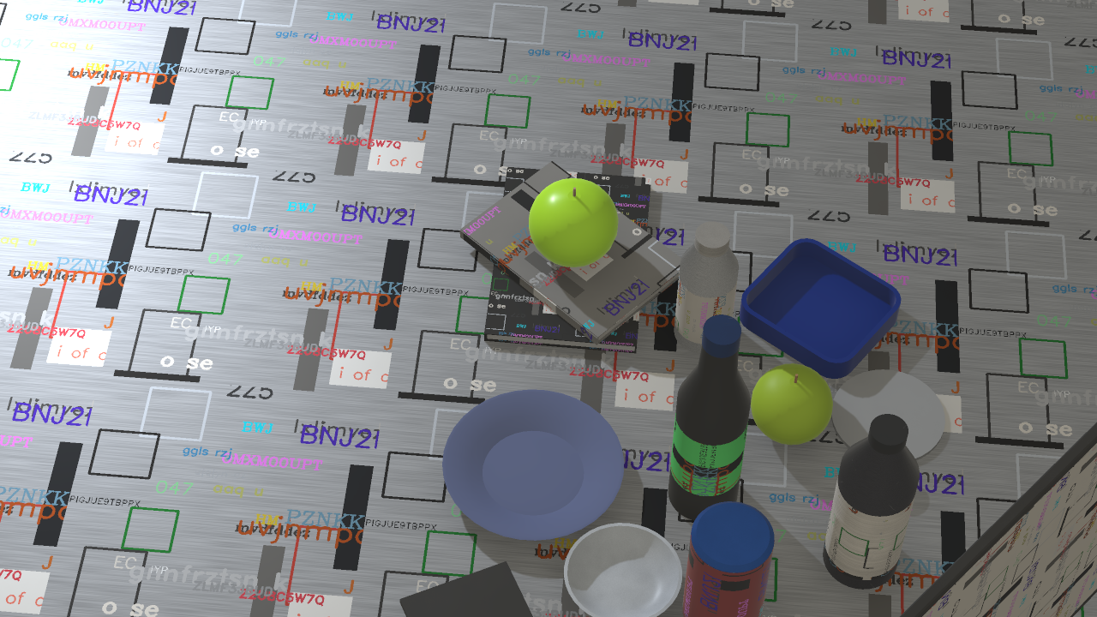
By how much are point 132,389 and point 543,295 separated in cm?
37.7

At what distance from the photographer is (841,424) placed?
2.011m

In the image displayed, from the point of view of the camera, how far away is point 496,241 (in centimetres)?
211.1

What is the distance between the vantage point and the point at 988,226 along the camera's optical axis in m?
2.158

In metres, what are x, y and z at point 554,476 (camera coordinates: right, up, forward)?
(0.006, -0.145, 1.973)

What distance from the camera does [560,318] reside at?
2.070 meters

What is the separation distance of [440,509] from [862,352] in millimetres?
407

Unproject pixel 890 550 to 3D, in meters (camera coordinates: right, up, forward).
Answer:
(0.280, -0.198, 1.872)

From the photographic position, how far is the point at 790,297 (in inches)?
82.62

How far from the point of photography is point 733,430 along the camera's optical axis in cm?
185.1

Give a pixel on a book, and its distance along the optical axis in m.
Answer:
[580,288], 2.078 m

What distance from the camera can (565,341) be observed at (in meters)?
2.060

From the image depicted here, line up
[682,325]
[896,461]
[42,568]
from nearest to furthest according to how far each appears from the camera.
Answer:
[896,461], [42,568], [682,325]

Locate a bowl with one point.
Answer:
(622, 572)

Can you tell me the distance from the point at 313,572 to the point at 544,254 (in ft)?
1.198

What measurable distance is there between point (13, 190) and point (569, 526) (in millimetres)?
650

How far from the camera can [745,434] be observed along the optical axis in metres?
1.878

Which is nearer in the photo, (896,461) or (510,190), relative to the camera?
(896,461)

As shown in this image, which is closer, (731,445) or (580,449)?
(731,445)
